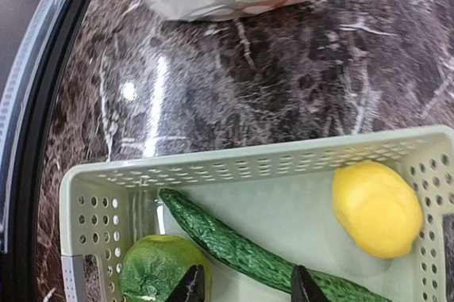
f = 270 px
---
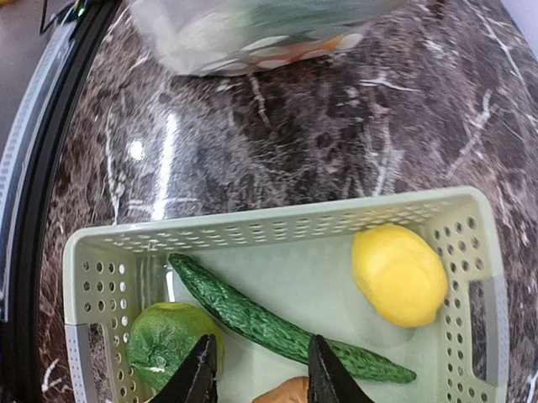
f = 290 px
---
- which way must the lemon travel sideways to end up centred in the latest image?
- left
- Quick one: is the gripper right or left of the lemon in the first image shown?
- left
